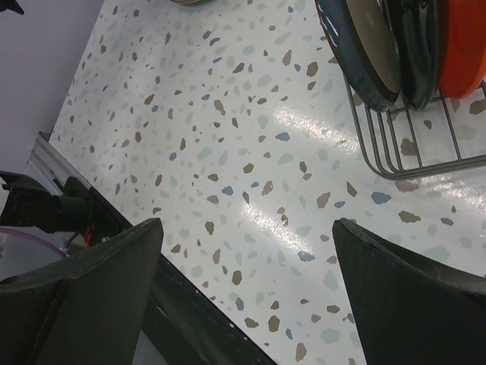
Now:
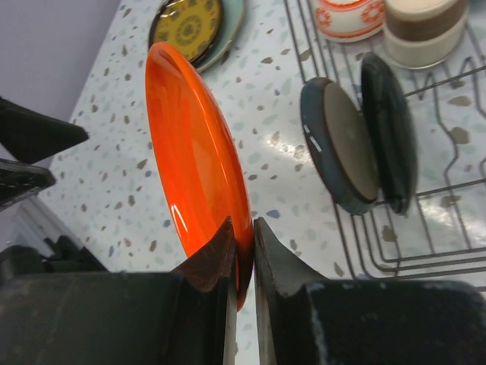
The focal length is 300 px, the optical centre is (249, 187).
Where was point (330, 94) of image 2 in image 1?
out of view
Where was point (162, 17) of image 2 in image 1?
out of view
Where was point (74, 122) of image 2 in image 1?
[83, 65]
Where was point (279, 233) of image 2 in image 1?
[289, 155]
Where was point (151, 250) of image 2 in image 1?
[156, 185]
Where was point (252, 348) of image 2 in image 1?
[256, 276]
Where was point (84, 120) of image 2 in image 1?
[93, 62]
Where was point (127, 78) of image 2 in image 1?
[135, 14]
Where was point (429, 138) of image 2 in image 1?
hidden
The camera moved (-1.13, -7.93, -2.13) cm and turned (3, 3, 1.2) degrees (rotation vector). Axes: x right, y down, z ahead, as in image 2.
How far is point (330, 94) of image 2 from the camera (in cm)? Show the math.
Match in image 1: out of view, so can't triangulate
Depth ~ 26.8 cm
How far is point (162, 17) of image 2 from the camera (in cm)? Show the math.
Match in image 1: out of view, so can't triangulate
Depth ~ 52.7 cm
